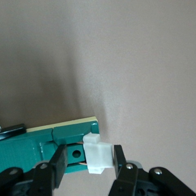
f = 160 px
[INFO] TCP lateral offset to the white slider at column 98, row 157 (mm; use signs: + is right): 10
